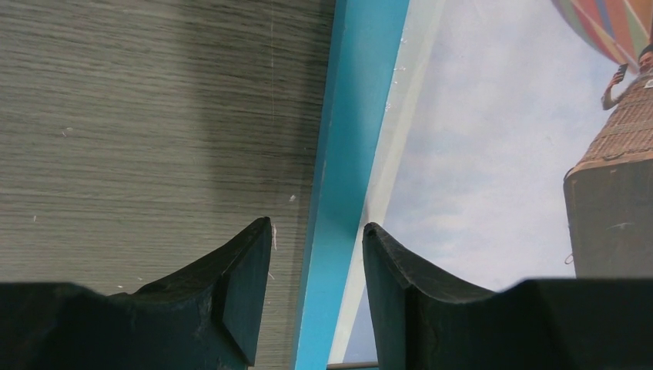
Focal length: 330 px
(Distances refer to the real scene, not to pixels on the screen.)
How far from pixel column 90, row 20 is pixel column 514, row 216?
approximately 0.200m
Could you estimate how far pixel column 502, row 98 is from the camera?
approximately 0.137m
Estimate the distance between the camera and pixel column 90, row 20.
approximately 0.109m
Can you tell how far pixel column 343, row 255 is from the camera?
approximately 0.157m
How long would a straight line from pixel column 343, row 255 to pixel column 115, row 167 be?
approximately 0.105m
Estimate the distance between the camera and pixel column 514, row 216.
approximately 0.172m
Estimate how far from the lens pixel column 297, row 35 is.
approximately 0.121m
